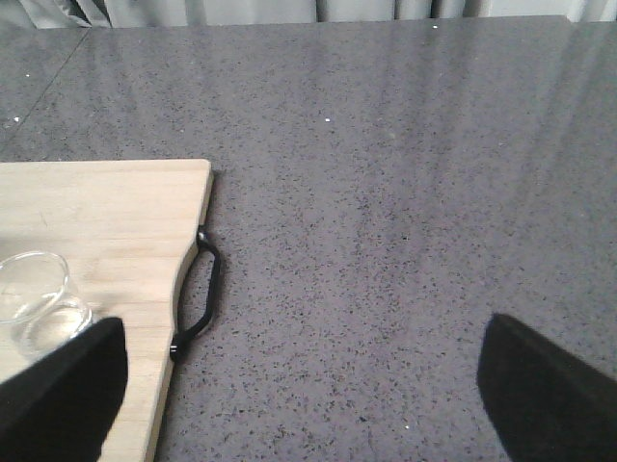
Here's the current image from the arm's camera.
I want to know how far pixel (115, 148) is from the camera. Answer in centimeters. about 47.4 cm
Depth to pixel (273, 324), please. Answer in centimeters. about 32.7 cm
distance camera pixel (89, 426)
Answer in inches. about 3.8 in
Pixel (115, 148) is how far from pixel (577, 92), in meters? about 0.501 m
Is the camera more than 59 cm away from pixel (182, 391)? no
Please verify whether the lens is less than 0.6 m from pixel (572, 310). yes
